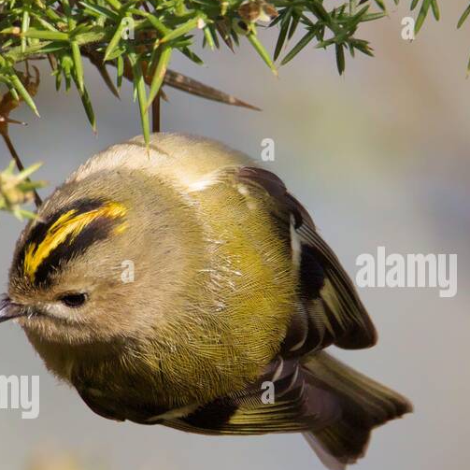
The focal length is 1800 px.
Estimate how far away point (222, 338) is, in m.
0.31
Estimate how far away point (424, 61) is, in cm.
38.9
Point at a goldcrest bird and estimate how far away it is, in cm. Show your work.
Pixel: (194, 298)
Edges: (37, 215), (409, 411)
Span in pixels = sqrt((409 - 37)^2 + (411 - 215)^2) = 420 px
Physical span ≈ 7.2 cm
Depth = focal length * physical span / span in pixels = 1800 * 7.2 / 420 = 30.9 cm
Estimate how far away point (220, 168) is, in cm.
31.2
